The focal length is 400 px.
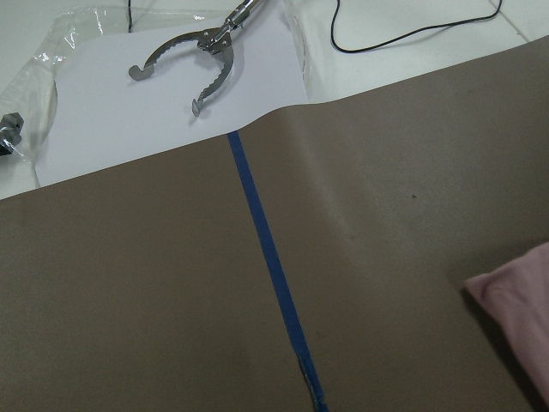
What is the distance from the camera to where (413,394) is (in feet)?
0.821

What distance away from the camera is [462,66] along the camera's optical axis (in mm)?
376

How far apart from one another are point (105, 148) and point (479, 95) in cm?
42.0

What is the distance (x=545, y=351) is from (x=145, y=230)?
29.6 cm

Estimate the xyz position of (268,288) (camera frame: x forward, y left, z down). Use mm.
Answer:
(292, 5, 59)

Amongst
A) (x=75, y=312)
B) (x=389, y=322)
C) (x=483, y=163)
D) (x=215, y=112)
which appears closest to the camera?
(x=389, y=322)

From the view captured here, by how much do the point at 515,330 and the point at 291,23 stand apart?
0.473 metres

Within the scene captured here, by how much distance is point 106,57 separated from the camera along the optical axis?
22.65 inches

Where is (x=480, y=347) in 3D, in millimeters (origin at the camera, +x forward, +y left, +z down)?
(259, -134, 90)

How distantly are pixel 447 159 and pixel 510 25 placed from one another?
0.357 metres

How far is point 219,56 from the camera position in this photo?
0.545m

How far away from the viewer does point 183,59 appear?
556 millimetres

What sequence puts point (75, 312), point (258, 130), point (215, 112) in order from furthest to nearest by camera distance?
point (215, 112)
point (258, 130)
point (75, 312)

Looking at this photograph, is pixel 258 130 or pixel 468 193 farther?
pixel 258 130

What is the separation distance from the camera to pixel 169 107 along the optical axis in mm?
518

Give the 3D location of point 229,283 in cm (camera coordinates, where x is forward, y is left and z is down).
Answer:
(29.7, 3.4, 5.6)

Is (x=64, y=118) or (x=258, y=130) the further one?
(x=64, y=118)

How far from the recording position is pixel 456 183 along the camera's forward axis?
1.044 ft

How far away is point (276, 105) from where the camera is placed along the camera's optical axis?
0.491 metres

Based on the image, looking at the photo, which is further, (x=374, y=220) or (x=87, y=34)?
(x=87, y=34)

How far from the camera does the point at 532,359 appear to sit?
0.829ft

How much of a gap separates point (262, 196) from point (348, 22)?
0.381 m

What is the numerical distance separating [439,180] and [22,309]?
13.37 inches
